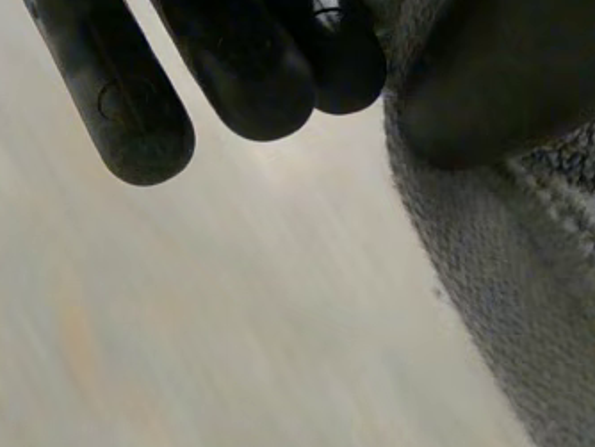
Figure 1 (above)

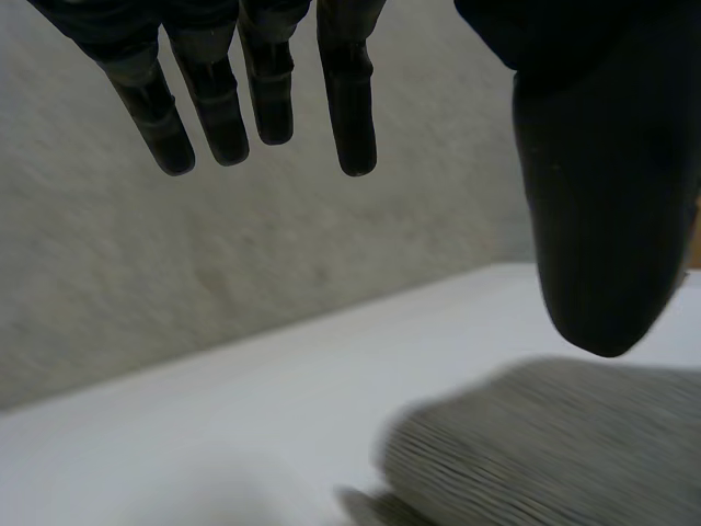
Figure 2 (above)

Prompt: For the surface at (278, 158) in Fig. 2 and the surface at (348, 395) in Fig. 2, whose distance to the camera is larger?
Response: surface at (278, 158) in Fig. 2

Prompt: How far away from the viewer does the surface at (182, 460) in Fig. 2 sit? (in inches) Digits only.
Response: 13.6

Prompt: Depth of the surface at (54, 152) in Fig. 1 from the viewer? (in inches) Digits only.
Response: 23.0

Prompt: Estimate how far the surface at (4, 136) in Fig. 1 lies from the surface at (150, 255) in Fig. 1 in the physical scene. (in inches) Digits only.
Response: 6.5

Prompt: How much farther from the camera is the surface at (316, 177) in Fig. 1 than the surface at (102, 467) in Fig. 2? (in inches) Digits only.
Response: 9.0

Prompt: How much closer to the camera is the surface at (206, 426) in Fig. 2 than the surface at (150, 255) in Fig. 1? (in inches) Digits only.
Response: 5.9

